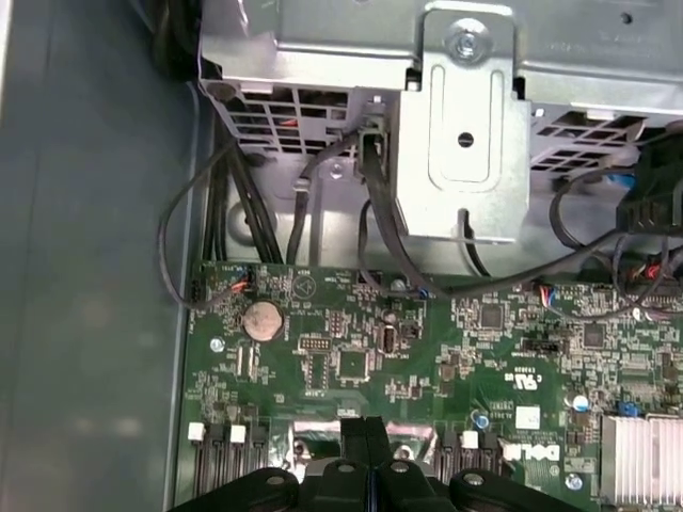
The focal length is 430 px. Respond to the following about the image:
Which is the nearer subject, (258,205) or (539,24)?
(539,24)

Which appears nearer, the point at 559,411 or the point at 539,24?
the point at 539,24

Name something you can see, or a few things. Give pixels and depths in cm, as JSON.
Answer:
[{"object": "metal drive cage", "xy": [459, 107], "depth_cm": 15.1}, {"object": "green board", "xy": [427, 353], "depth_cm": 22.7}]

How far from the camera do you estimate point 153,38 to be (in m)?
0.16

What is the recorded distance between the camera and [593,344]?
0.756 feet

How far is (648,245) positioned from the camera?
231mm

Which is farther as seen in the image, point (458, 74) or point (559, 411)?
point (559, 411)

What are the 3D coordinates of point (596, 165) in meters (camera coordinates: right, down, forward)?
(0.138, -0.051, 0.225)

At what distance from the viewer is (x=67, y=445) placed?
0.12 meters

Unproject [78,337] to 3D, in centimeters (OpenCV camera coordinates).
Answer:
(-7.7, 2.3, 12.3)

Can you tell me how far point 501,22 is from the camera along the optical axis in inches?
6.06

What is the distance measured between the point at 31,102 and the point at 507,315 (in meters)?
0.22

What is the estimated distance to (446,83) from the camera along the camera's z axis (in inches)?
5.97

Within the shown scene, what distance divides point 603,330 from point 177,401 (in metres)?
0.23

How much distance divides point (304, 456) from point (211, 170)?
16.5 centimetres

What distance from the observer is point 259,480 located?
9.8cm

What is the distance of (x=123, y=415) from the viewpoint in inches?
6.25

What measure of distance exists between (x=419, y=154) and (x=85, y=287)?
11.6 centimetres
